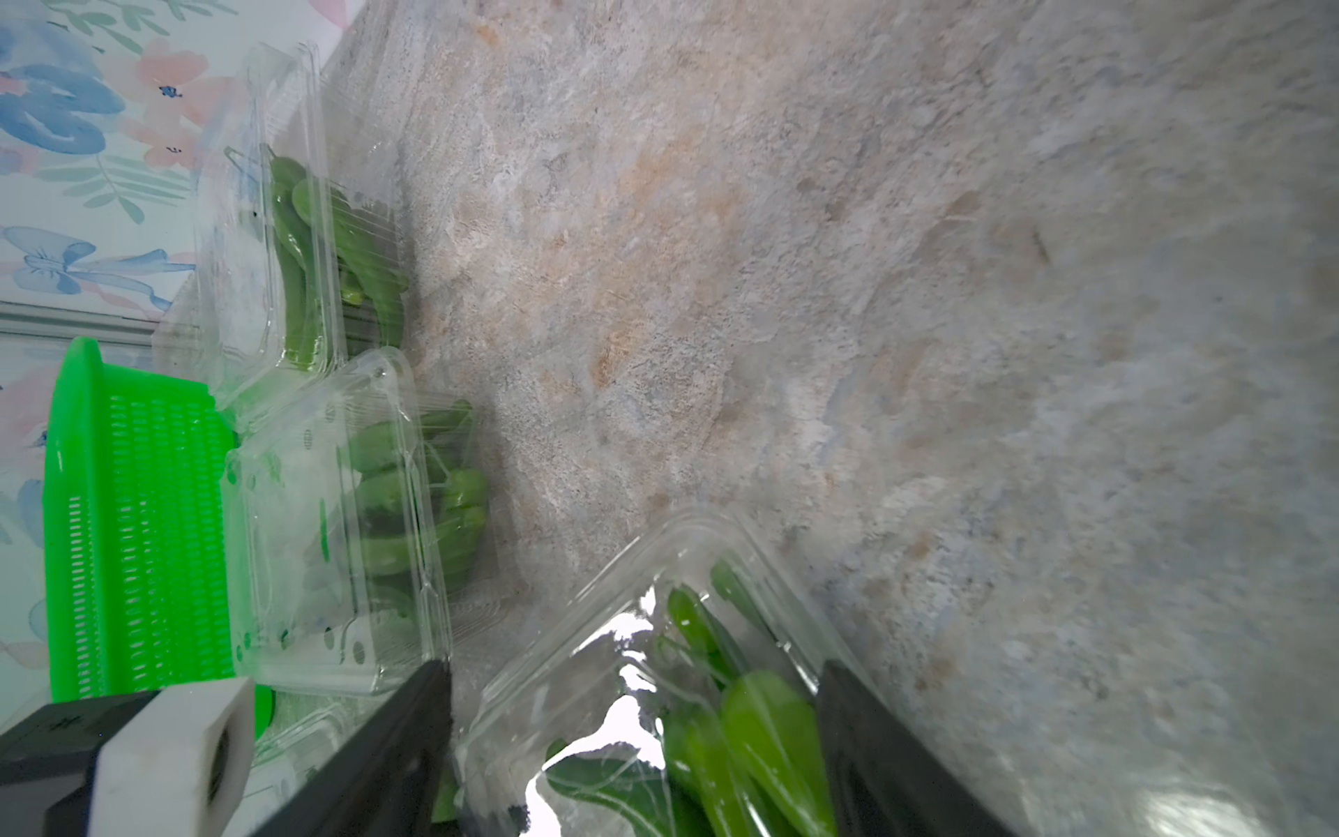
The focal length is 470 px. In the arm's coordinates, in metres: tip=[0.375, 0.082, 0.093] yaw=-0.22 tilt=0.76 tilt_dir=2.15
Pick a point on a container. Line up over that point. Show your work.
Container: at (337, 582)
Going straight down, the gripper lands at: (773, 585)
Gap right in the picture ≈ -0.147 m
Gap up in the picture ≈ -0.007 m
Picture right, in the arm's axes = (cos(yaw), sin(yaw)) = (cos(-0.22), sin(-0.22)) = (0.976, -0.218)
Picture up, in the arm's axes = (-sin(yaw), cos(yaw)) = (0.218, 0.976)
Move = gap right * picture right + gap up * picture up = -0.147 * (0.976, -0.218) + (-0.007) * (0.218, 0.976) = (-0.145, 0.025) m
Goal = tip + move = (0.375, 0.082) + (-0.145, 0.025) = (0.230, 0.107) m
Distance to move = sqrt((-0.145)^2 + 0.025^2) = 0.147 m
Already lined up (within 0.02 m)? 0.147 >= 0.02, so no
